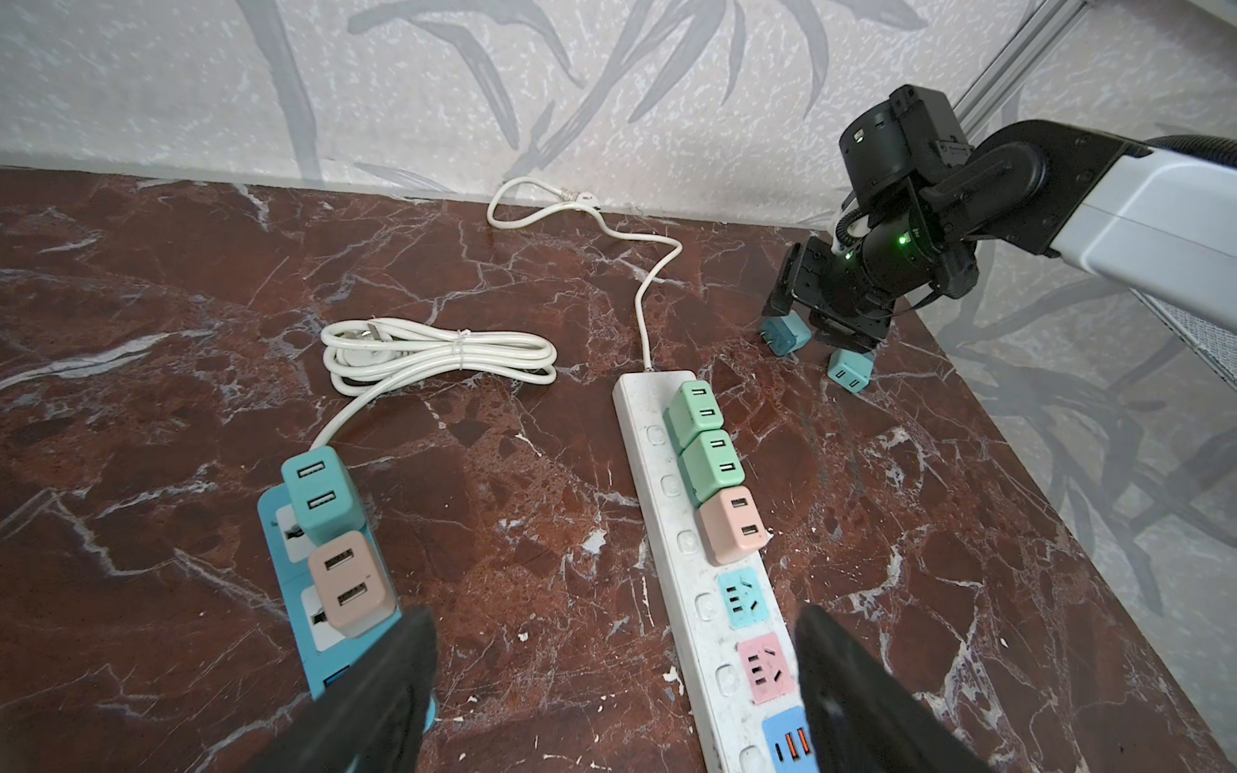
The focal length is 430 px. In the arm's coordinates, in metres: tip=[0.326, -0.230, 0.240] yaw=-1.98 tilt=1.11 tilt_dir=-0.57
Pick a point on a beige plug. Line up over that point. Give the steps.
Beige plug: pixel (350, 575)
Where the gripper would land: (500, 690)
Error right in the image ≈ -0.088 m
Error up in the image ≈ 0.042 m
Image right, in the arm's axes = (cos(yaw), sin(yaw)) = (cos(-1.98), sin(-1.98)) = (-0.398, -0.917)
Image up, in the arm's axes = (-sin(yaw), cos(yaw)) = (0.917, -0.398)
Move = error right × image right + error up × image up = -0.088 × (-0.398, -0.917) + 0.042 × (0.917, -0.398) = (0.074, 0.064) m
Goal = tip + move = (0.326, -0.230) + (0.074, 0.064) = (0.400, -0.166) m
Length of the move = √(0.074² + 0.064²) = 0.098 m
Lined up before moving (within 0.02 m)? 0.098 ≥ 0.02, so no
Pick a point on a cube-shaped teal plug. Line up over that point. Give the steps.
Cube-shaped teal plug: pixel (328, 511)
Where the gripper would land: (500, 690)
Error right in the image ≈ -0.107 m
Error up in the image ≈ 0.070 m
Image right, in the arm's axes = (cos(yaw), sin(yaw)) = (cos(-1.98), sin(-1.98)) = (-0.398, -0.917)
Image up, in the arm's axes = (-sin(yaw), cos(yaw)) = (0.917, -0.398)
Move = error right × image right + error up × image up = -0.107 × (-0.398, -0.917) + 0.070 × (0.917, -0.398) = (0.107, 0.070) m
Goal = tip + move = (0.326, -0.230) + (0.107, 0.070) = (0.433, -0.160) m
Length of the move = √(0.107² + 0.070²) = 0.128 m
Lined up before moving (within 0.02 m)? 0.128 ≥ 0.02, so no
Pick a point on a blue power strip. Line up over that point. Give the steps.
Blue power strip: pixel (324, 664)
Where the gripper would land: (500, 690)
Error right in the image ≈ -0.097 m
Error up in the image ≈ 0.009 m
Image right, in the arm's axes = (cos(yaw), sin(yaw)) = (cos(-1.98), sin(-1.98)) = (-0.398, -0.917)
Image up, in the arm's axes = (-sin(yaw), cos(yaw)) = (0.917, -0.398)
Move = error right × image right + error up × image up = -0.097 × (-0.398, -0.917) + 0.009 × (0.917, -0.398) = (0.047, 0.085) m
Goal = tip + move = (0.326, -0.230) + (0.047, 0.085) = (0.373, -0.145) m
Length of the move = √(0.047² + 0.085²) = 0.097 m
Lined up before moving (within 0.02 m)? 0.097 ≥ 0.02, so no
